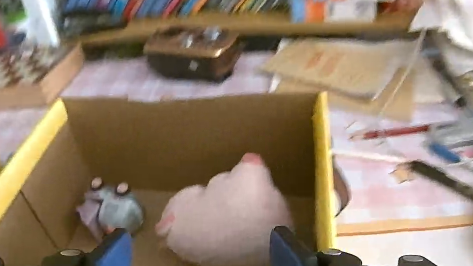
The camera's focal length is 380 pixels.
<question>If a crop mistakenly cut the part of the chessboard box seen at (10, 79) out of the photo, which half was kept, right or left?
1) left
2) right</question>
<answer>2)</answer>
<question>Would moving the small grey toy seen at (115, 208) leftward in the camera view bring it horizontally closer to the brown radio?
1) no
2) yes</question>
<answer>1)</answer>
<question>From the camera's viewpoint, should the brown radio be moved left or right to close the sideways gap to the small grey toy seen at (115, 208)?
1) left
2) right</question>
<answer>1)</answer>
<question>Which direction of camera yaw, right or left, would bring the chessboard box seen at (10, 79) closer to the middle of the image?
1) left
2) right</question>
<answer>1)</answer>
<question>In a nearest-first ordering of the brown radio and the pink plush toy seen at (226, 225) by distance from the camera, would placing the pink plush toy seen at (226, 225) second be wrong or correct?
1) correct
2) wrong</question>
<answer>2)</answer>
